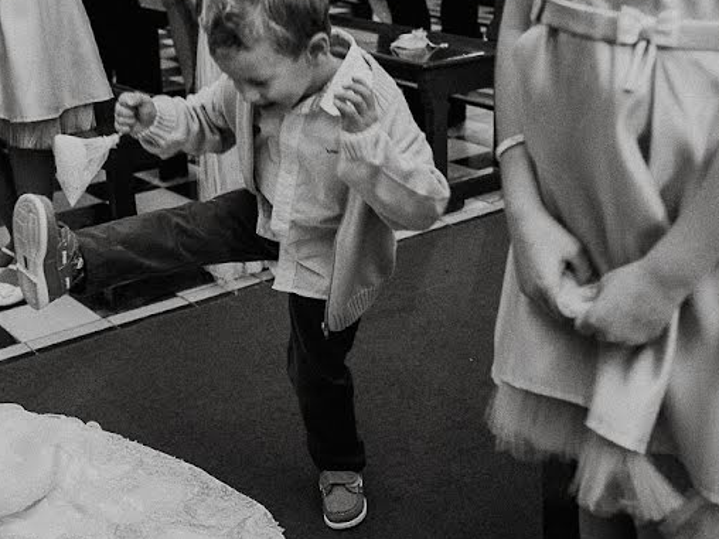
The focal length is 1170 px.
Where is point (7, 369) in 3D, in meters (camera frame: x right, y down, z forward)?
(-0.90, 0.26, 2.94)

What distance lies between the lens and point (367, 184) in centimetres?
183

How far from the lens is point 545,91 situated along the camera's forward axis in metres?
1.30

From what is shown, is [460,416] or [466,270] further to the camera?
[466,270]

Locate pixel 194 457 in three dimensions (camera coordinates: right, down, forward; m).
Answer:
(-0.35, 0.40, 2.48)

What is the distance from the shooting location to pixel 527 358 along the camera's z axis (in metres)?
1.37

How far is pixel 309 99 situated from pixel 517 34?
25.3 inches

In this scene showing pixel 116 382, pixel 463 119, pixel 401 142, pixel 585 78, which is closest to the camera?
pixel 585 78

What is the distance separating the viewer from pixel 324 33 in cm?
197

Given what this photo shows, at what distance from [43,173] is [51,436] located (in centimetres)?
119

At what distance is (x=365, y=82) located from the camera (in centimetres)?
175

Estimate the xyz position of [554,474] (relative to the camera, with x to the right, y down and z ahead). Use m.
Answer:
(0.29, 0.30, 1.75)

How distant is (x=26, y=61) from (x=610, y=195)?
2.33 m

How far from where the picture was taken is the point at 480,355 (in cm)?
290

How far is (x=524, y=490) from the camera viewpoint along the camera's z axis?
2327mm

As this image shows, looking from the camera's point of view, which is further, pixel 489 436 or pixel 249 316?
pixel 249 316

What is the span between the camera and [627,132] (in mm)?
1232

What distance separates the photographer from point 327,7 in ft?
6.47

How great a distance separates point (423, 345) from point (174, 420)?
2.24 feet

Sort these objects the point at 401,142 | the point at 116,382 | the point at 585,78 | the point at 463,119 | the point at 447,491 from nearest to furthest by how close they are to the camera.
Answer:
the point at 585,78 < the point at 401,142 < the point at 447,491 < the point at 116,382 < the point at 463,119

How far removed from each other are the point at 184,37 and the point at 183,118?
2.26 m

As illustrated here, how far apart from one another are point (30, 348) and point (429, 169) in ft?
5.35

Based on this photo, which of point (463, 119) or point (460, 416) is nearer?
point (460, 416)
